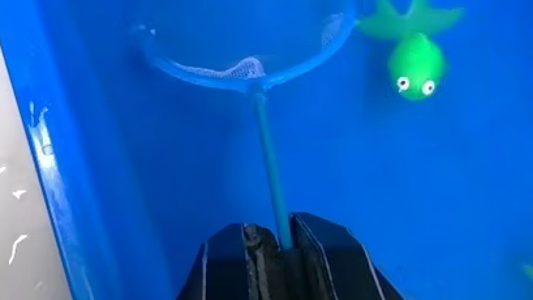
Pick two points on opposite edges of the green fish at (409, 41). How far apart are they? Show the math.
True size ≈ 3.0 cm
Edge pixels: (362, 17), (445, 59)
Size in pixels = √((445 − 362)² + (59 − 17)²) = 93 px
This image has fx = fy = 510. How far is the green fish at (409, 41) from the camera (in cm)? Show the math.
Distance = focal length × true size ÷ size in pixels = 510 × 3.0 ÷ 93 = 16.5 cm
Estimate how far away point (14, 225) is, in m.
0.181
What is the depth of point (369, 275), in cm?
7.0
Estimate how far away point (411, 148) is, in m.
0.158
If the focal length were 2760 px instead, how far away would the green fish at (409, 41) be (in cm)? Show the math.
Distance = focal length × true size ÷ size in pixels = 2760 × 3.0 ÷ 93 = 89.0 cm
